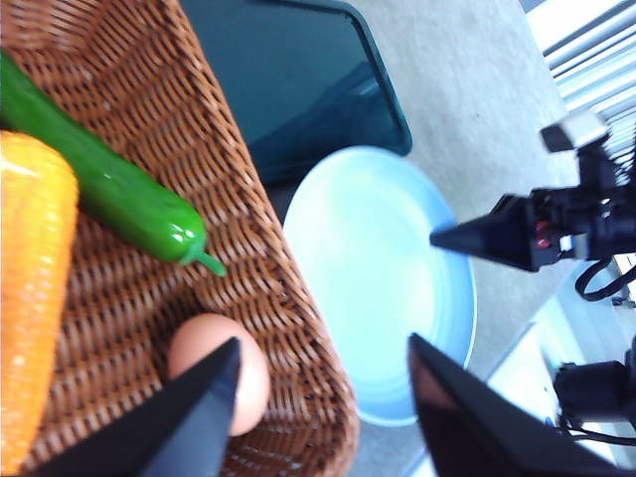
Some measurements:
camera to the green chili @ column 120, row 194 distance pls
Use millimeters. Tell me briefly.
About 213 millimeters from the camera.
